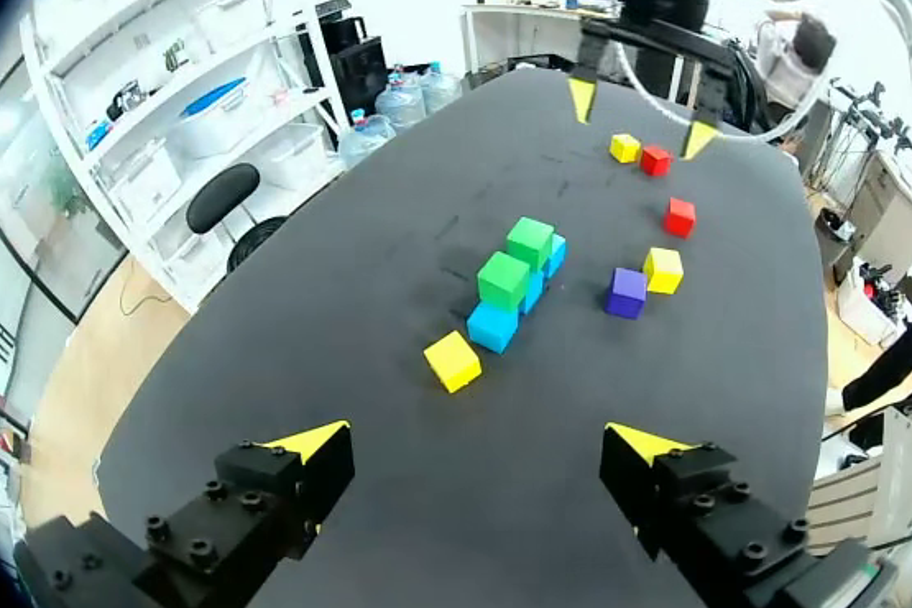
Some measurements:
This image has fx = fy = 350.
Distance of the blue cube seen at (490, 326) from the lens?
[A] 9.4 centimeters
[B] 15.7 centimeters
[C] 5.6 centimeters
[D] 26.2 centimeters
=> [D]
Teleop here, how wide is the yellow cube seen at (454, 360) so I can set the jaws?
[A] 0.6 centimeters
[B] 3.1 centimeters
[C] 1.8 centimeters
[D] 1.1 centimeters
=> [B]
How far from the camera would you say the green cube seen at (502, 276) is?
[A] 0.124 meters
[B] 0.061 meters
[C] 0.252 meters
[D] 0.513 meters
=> [C]
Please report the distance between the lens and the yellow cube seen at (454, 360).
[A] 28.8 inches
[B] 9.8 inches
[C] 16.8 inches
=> [B]
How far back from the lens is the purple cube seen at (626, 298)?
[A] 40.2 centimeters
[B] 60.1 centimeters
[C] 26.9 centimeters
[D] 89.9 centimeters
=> [C]
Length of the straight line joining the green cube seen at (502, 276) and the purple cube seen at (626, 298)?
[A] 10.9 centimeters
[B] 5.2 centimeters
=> [A]
